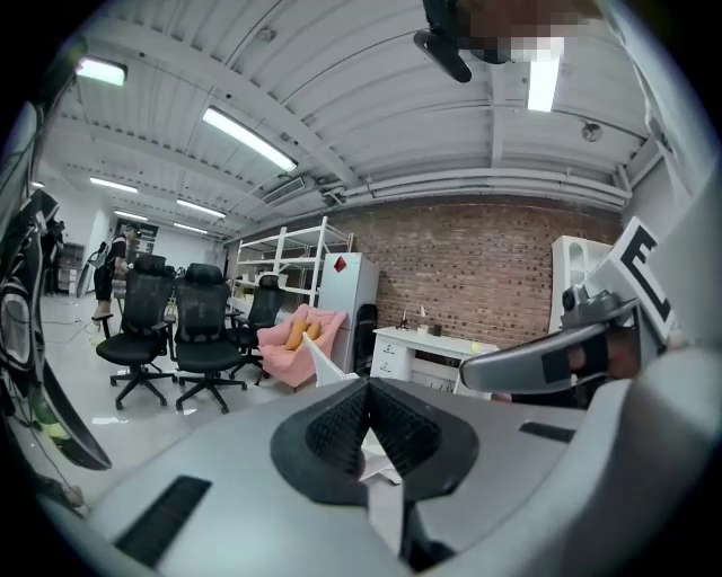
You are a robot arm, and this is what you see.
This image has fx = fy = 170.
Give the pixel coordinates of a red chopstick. not visible
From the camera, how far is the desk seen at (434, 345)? 1.38 m
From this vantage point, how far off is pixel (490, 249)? 1.66 m
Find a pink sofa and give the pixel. (283, 362)
